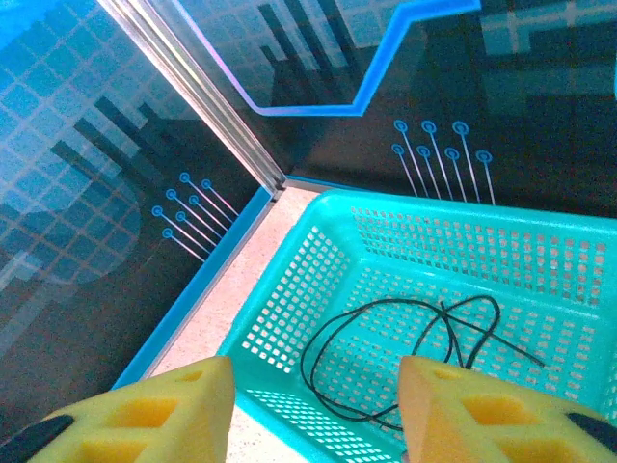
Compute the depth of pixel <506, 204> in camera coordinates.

44.9 cm.

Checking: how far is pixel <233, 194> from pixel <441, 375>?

67.6 cm.

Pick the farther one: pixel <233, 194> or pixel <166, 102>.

Pixel <233, 194>.

